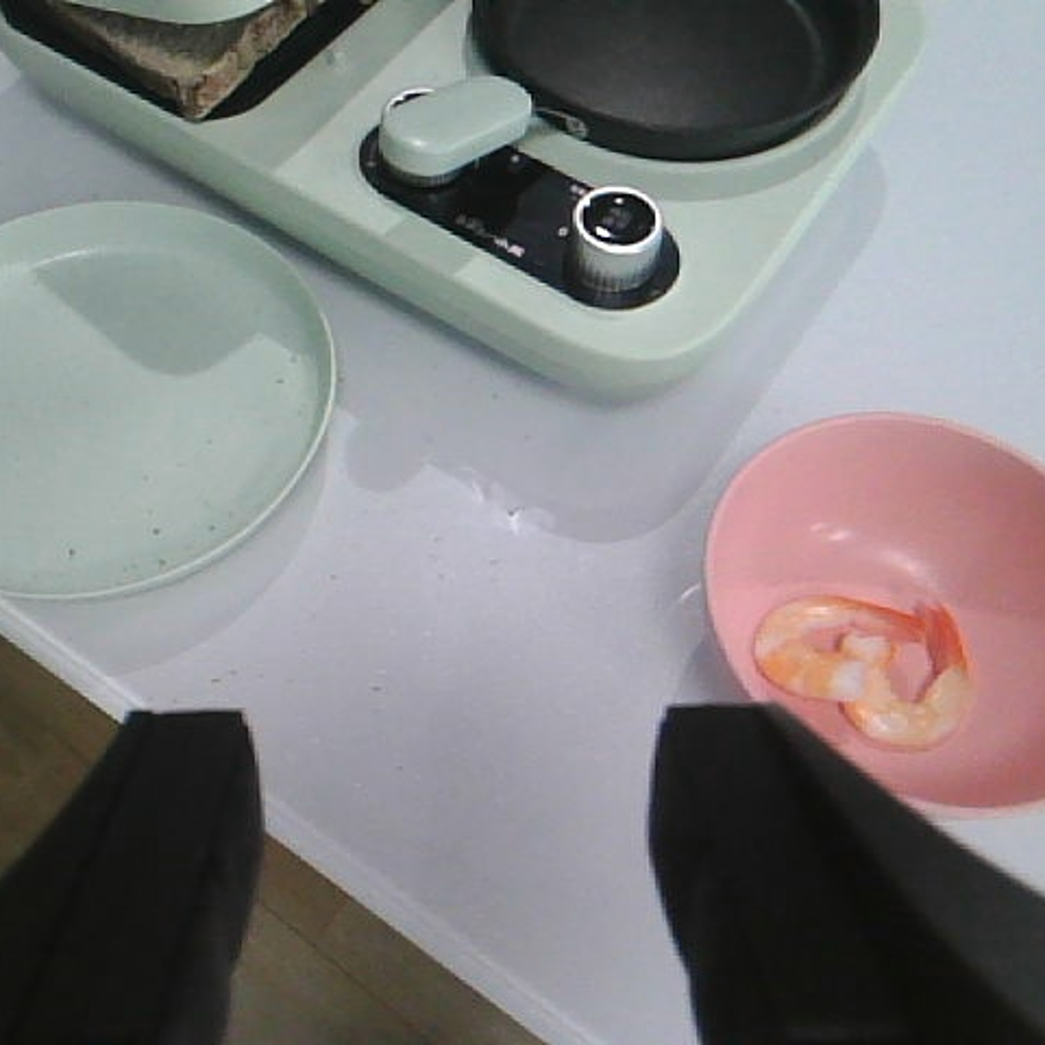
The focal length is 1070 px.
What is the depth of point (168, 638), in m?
0.383
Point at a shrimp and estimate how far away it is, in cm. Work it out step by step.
Location: (826, 647)
Edge pixels: (757, 636), (890, 658)
Size in the image = sqrt((890 - 757)**2 + (658 - 636)**2) = 135 px
True size ~ 4.4 cm
Distance = focal length * true size / size in the image = 1070 * 4.4 / 135 = 34.9 cm
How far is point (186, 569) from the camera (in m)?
0.369
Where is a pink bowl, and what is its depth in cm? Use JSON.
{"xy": [895, 510], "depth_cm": 38.2}
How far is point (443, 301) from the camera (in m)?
0.408
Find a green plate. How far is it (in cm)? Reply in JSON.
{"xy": [85, 403], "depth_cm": 42.8}
